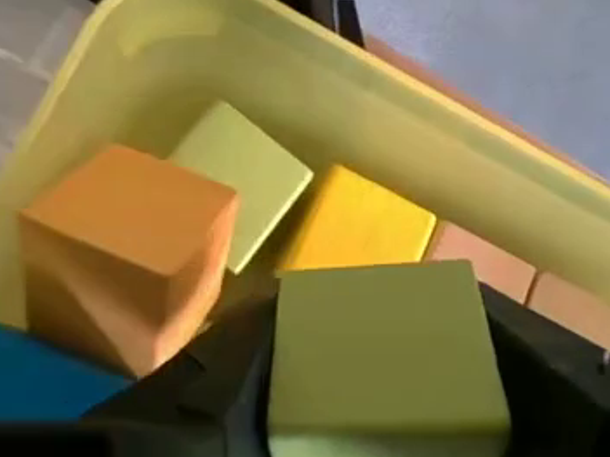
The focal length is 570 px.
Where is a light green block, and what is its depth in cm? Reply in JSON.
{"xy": [381, 364], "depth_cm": 8.1}
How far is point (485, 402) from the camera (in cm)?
7.6
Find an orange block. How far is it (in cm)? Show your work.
Location: (125, 251)
Endpoints: (22, 213), (217, 297)
Size in pixels = √((217 - 22)² + (297 - 213)²) = 212 px
Actual size ≈ 3.8 cm
Depth = focal length · actual size / size in pixels = 570 · 3.8 / 212 = 10.2 cm
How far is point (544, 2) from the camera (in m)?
1.22
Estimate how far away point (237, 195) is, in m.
0.11
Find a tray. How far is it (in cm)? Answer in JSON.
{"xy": [197, 7], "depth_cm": 10.6}
